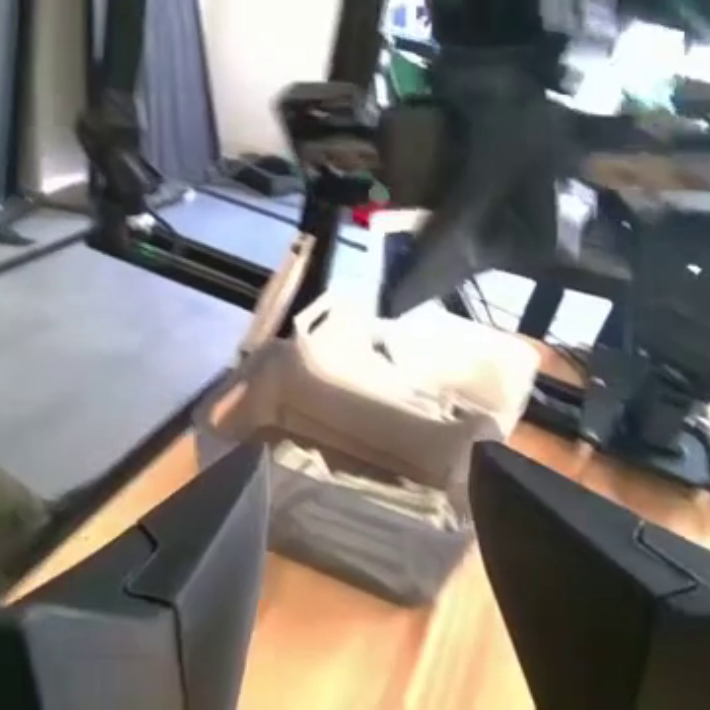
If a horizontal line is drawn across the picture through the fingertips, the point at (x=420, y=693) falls below it.
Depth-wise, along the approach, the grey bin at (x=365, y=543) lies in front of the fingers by 24 centimetres.
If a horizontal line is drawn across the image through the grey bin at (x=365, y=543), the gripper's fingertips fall above it.
